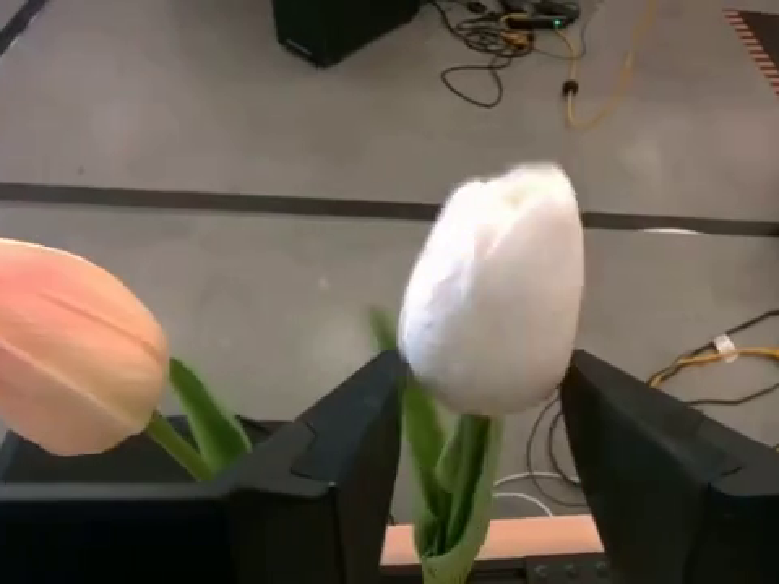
Suppose the robot spins its wrist half a turn around the camera's viewing axis. Would the peach tulip near column 43, row 341 then appear right or left of the white tulip near column 497, row 300?
right

Which way would a fan aimed from the peach tulip near column 43, row 341 at the white tulip near column 497, row 300 push the air, left or right as seen by the camera?
right

